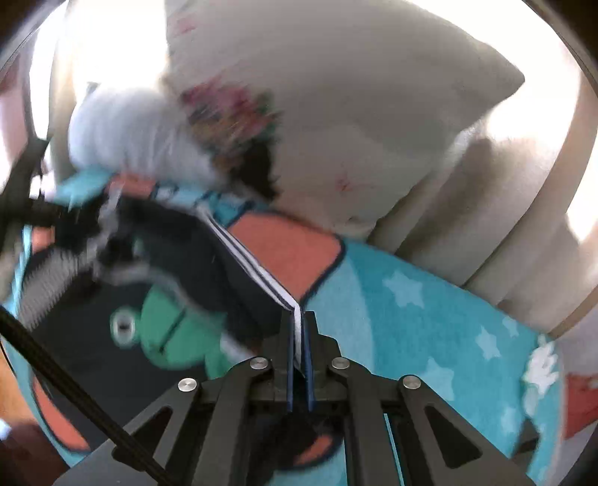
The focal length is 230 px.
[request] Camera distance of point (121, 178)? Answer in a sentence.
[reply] The camera is separated from point (121, 178) by 32.7 centimeters.
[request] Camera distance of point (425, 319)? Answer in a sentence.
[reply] The camera is separated from point (425, 319) by 22.9 centimeters.
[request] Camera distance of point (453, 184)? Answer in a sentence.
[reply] The camera is separated from point (453, 184) by 21.4 centimeters.
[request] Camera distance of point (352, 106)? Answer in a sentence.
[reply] The camera is separated from point (352, 106) by 14.1 centimeters.
